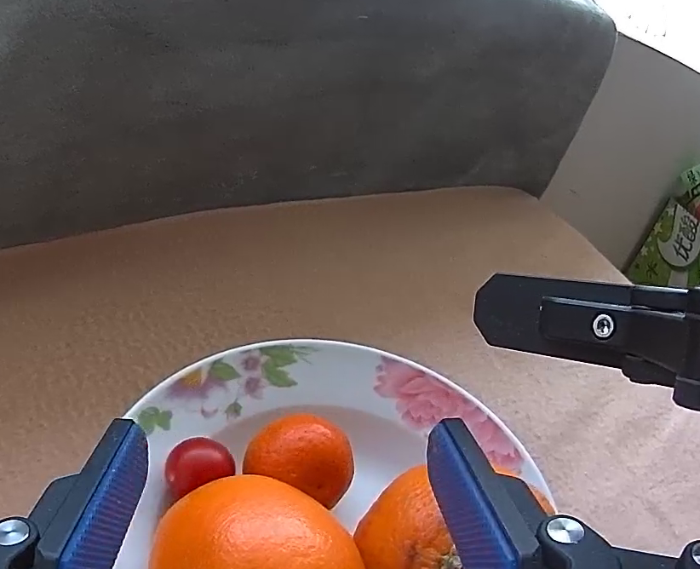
camera to the spot at pixel (559, 162) distance pls
(Unit: meters)
0.459 m
Where along the depth axis is the spot at pixel (455, 537), counting from the camera in meters?
0.099 m
How far off is the spot at pixel (620, 542) from whoever took this picture in meters?
0.213 m
The spot at pixel (175, 126) and the spot at pixel (620, 542): distance in meters?
0.306 m
How far away from the viewer does the spot at pixel (419, 228) sit in meters?
0.364 m
closer to camera: the spot at pixel (404, 31) or the spot at pixel (621, 538)?
The spot at pixel (621, 538)
Compute the depth of the spot at pixel (175, 126) in camera coordinates. (Unit: meters)
0.245 m
Kindly provide the distance between the spot at pixel (455, 537) and the spot at pixel (404, 31). (Unit: meters)
0.276 m
